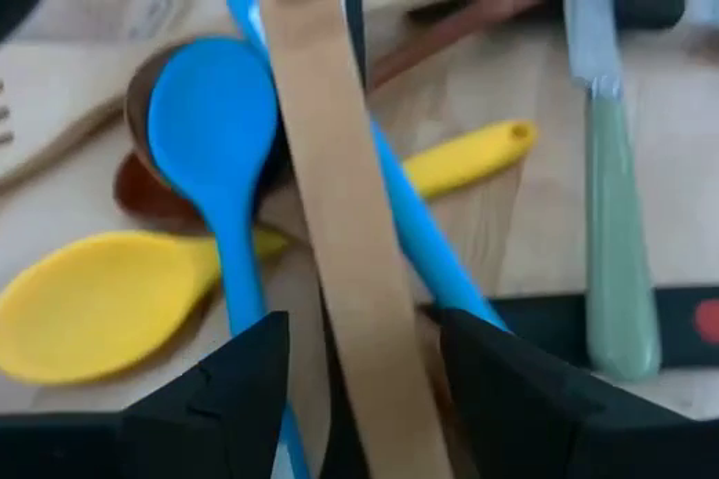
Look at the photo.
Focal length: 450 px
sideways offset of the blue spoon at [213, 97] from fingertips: 4.8 cm left
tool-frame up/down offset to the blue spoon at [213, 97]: 5.3 cm up
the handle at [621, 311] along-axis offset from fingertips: 1.8 cm
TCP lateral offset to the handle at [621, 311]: 7.4 cm right
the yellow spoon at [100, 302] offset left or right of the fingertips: 8.0 cm left
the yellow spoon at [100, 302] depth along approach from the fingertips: 2.5 cm
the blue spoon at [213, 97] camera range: 14.6 cm
